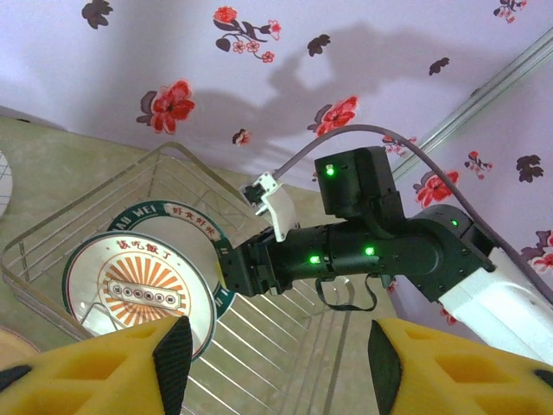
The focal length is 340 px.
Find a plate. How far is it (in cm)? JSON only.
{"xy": [125, 278], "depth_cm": 38.1}
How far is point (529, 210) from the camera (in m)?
0.669
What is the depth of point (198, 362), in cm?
47.6
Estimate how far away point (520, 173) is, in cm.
69.0
